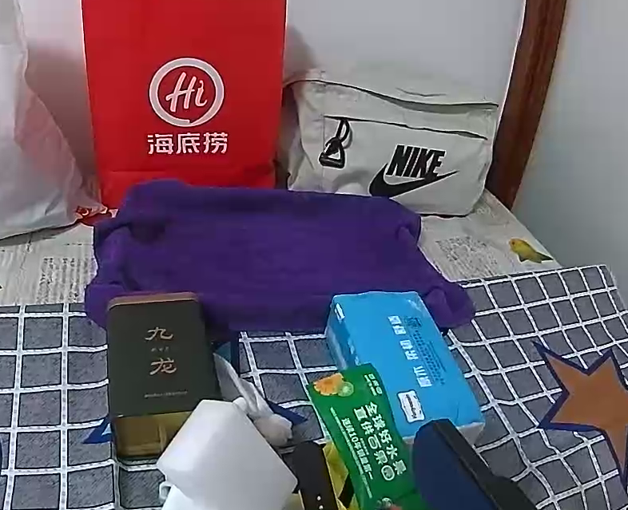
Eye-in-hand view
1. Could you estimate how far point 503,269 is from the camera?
The depth is 24.9 inches.
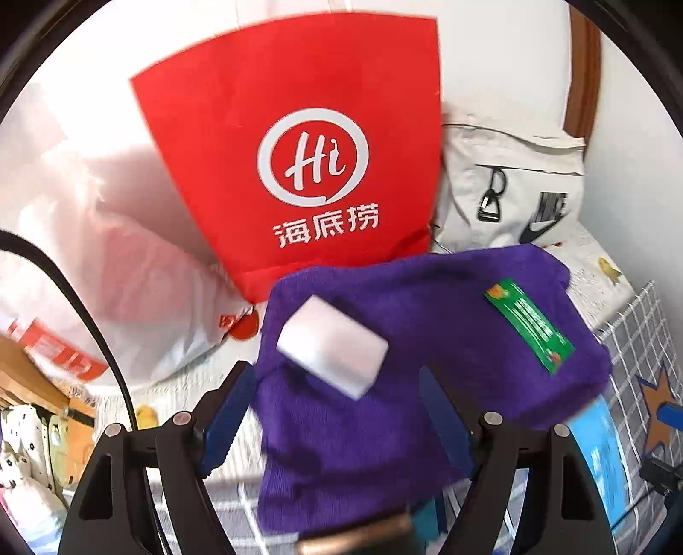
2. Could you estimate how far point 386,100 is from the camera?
The depth is 5.9 inches.
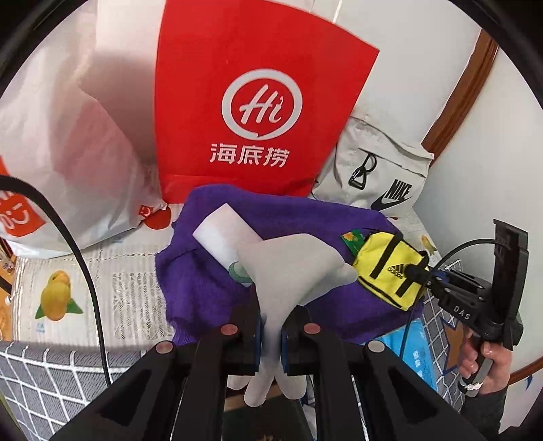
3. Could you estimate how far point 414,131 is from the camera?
The depth is 18.1 inches.
